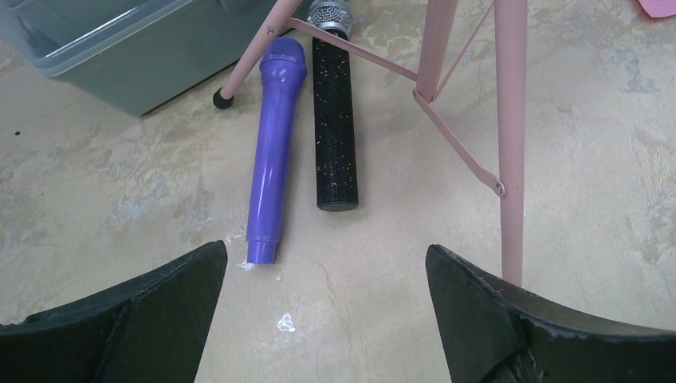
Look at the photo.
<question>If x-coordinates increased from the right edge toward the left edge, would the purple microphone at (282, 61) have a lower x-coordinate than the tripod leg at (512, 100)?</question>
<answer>No</answer>
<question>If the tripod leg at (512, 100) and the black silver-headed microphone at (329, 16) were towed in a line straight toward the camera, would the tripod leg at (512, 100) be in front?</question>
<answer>Yes</answer>
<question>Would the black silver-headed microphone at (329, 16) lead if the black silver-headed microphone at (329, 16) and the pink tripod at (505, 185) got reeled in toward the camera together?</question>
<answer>No</answer>
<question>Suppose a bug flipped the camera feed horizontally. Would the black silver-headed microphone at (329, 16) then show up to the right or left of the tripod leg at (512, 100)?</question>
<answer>Right</answer>
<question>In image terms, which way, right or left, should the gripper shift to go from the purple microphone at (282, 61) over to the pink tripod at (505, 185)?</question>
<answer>Right</answer>
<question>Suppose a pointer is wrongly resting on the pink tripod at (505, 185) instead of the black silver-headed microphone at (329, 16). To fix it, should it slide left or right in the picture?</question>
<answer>Left</answer>
